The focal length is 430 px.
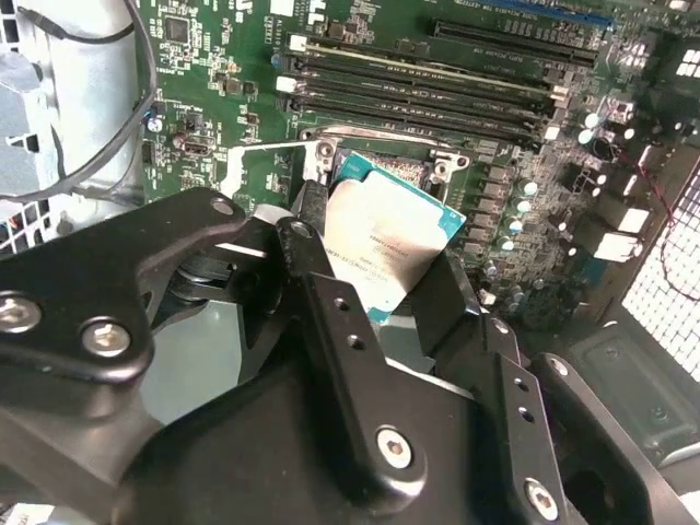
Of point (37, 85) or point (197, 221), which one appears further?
point (37, 85)

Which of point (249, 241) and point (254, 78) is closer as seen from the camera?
point (249, 241)

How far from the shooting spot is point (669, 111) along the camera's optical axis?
24.3 centimetres

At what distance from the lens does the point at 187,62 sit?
0.771 feet

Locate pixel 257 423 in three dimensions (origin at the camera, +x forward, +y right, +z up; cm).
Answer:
(6.5, -1.4, -2.5)

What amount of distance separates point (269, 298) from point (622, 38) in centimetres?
25.0

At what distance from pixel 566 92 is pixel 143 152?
0.785 feet

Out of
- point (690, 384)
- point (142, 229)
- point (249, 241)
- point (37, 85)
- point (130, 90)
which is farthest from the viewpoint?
point (130, 90)

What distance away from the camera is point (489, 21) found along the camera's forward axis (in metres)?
0.228

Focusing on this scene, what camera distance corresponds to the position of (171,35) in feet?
0.746

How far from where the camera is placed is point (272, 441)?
64mm

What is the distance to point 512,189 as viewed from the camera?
276 mm

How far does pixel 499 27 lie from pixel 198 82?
0.547 ft

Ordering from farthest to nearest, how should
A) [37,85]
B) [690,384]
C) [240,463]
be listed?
[690,384], [37,85], [240,463]

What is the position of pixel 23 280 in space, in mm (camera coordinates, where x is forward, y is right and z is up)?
(63, -48, -3)

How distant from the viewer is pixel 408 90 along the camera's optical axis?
24.2 cm

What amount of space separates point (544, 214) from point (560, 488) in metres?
0.244

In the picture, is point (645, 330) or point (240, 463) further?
point (645, 330)

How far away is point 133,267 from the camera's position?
7.5 cm

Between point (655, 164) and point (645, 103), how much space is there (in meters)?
0.036

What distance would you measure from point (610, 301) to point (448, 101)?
171 millimetres

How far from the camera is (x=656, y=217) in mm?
256

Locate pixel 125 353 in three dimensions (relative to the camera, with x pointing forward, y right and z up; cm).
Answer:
(6.0, -3.1, -1.3)
